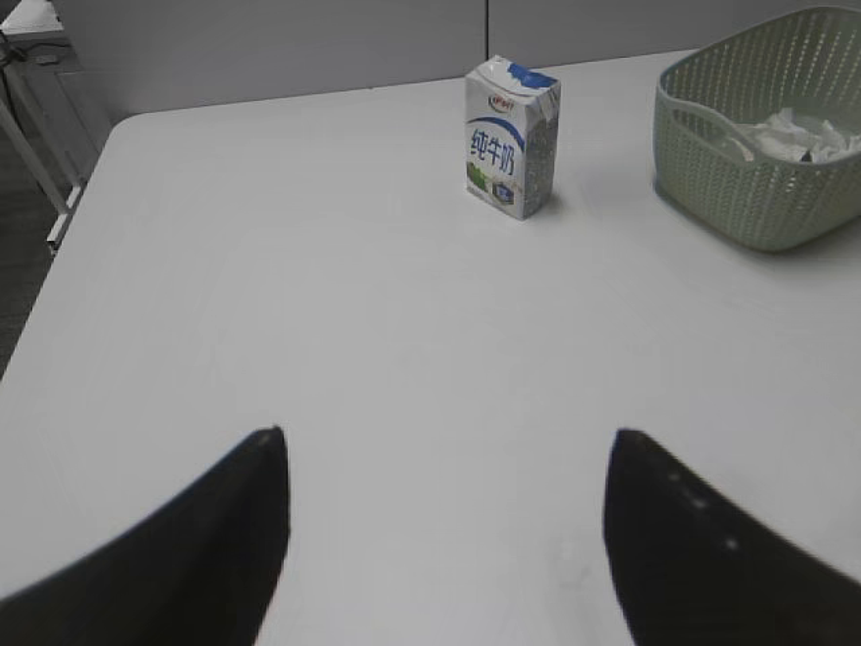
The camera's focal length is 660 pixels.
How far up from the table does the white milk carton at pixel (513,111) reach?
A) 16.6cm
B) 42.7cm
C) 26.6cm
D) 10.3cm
D
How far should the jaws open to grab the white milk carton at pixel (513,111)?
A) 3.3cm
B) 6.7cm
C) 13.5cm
B
